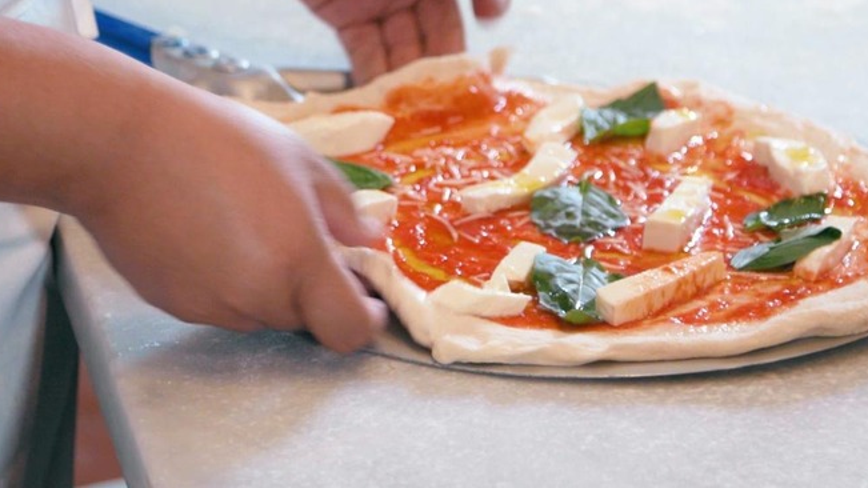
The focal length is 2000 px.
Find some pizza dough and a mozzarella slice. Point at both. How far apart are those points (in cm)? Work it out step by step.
Pizza dough: at (654, 334), depth ≈ 79.5 cm
Mozzarella slice: at (659, 288), depth ≈ 81.0 cm
Offset across the image ≈ 1.8 cm
Depth offset = 81.0 − 79.5 = 1.5 cm
Straight-line distance = √(offset across the image² + depth offset²) = √(1.8² + 1.5²) = 2.3 cm
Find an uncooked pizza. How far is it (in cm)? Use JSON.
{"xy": [619, 216], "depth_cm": 89.3}
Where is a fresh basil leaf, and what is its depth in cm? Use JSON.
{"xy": [784, 250], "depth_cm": 85.1}
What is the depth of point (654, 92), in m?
1.012
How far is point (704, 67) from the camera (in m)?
1.134
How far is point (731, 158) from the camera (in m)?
0.961
